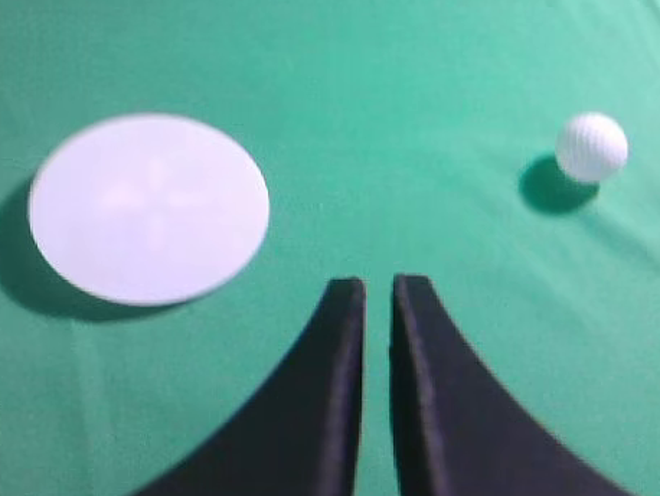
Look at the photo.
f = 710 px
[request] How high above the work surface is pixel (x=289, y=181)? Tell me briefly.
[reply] Its height is 0mm.
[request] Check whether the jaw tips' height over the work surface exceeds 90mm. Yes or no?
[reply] yes
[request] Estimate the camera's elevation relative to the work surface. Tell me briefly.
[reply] The camera is at 312mm.
